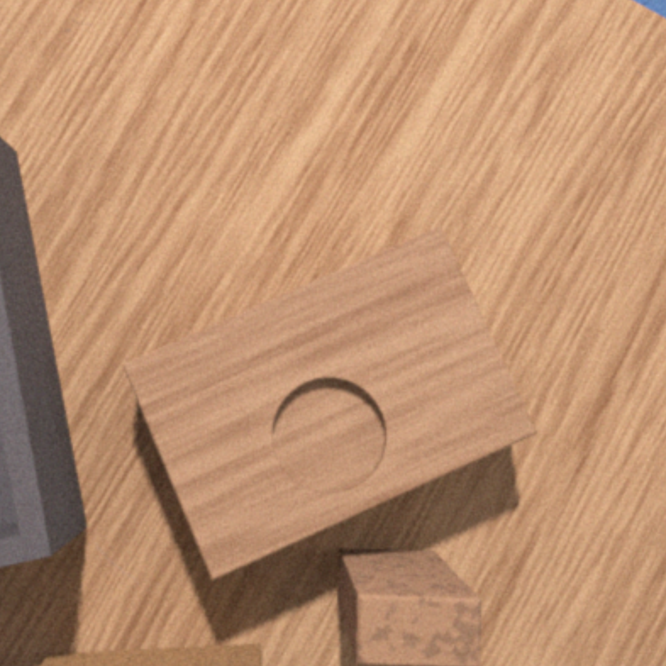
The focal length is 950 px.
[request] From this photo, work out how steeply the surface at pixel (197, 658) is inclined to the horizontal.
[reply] 90 deg
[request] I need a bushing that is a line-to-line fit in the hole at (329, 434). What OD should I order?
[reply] 32 mm
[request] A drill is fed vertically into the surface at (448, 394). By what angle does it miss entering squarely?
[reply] 0 deg
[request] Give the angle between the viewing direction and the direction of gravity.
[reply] 5 deg
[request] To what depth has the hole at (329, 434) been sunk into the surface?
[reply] 5 mm
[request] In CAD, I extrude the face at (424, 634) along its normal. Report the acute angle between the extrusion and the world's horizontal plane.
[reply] 90 deg
